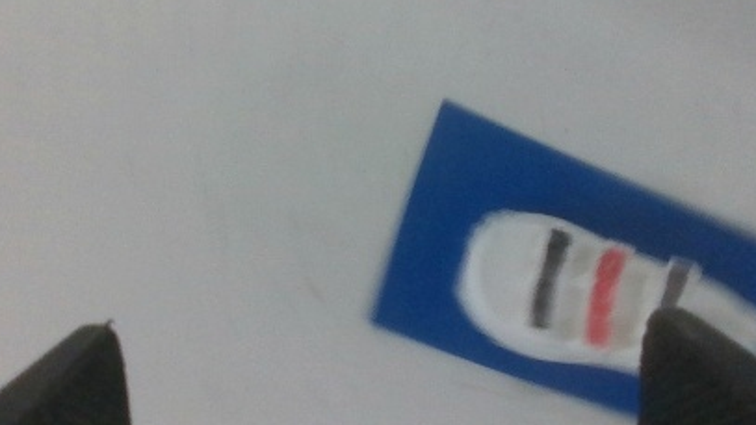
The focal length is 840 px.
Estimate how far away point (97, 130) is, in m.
0.332
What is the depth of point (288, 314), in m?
0.333
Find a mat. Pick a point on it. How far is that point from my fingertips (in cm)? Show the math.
Where the fingertips would meet: at (392, 371), depth ≈ 11.9 cm
Mat: at (463, 231), depth ≈ 34.9 cm
Ahead = object depth - fingertip depth = 34.9 - 11.9 = 23.0 cm
Right of the fingertips ≈ 3.7 cm
Down from the fingertips ≈ -0.3 cm
Distance = sqrt(ahead^2 + right^2 + down^2) = sqrt(23.0^2 + 3.7^2 + (-0.3)^2) = 23.3 cm
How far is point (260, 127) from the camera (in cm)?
34.3
